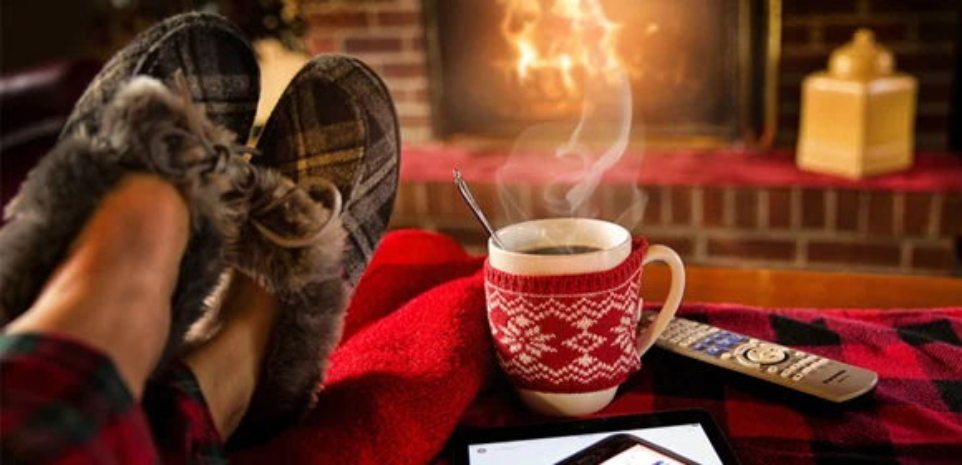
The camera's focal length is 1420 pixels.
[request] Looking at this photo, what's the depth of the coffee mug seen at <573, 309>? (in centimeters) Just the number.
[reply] 78.9
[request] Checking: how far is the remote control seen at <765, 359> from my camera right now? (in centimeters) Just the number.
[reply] 85.5
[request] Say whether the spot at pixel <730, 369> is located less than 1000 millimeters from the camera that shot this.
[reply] yep
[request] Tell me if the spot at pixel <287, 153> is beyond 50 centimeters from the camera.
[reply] yep
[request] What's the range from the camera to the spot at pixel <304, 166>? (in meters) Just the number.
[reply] 0.885
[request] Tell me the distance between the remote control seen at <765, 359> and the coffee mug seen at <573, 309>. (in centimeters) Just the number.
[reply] 14.1
